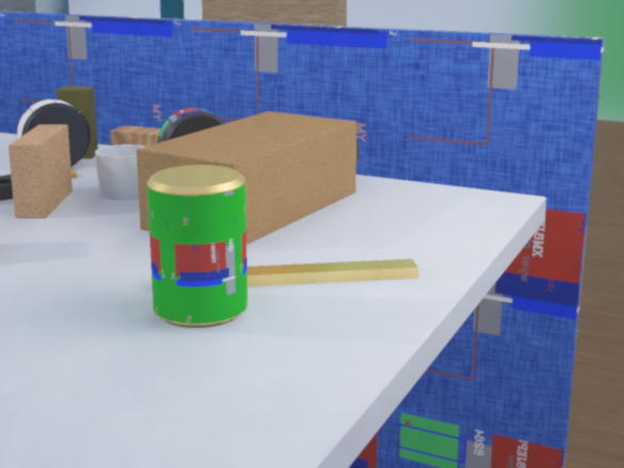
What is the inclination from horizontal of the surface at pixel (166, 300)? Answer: 90 degrees
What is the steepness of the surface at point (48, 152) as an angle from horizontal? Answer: 90 degrees
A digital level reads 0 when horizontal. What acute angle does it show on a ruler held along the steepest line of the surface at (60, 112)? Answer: 89 degrees
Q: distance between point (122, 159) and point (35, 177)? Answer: 4.0 inches
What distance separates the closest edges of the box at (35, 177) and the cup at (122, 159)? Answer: 1.3 inches
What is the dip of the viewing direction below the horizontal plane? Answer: 18 degrees
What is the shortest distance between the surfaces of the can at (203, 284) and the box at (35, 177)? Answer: 10.6 inches
